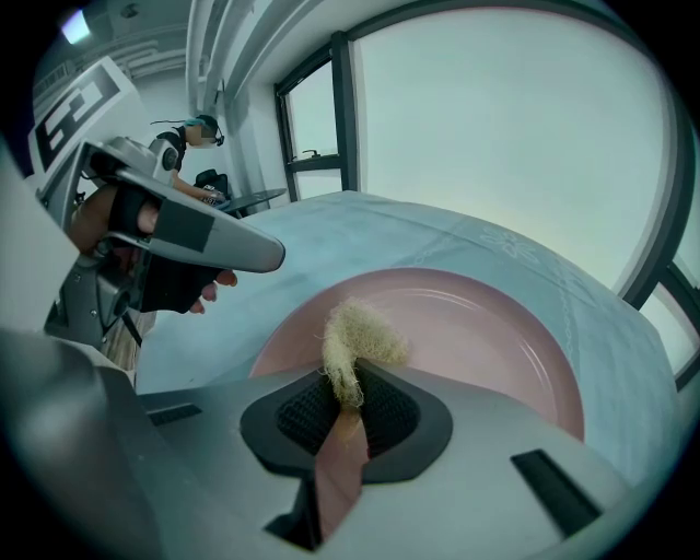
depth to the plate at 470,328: 14.3 cm
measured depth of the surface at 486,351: 12.3 cm
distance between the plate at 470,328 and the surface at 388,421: 13.0 cm
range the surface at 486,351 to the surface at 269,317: 22.8 cm
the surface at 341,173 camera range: 100.1 cm
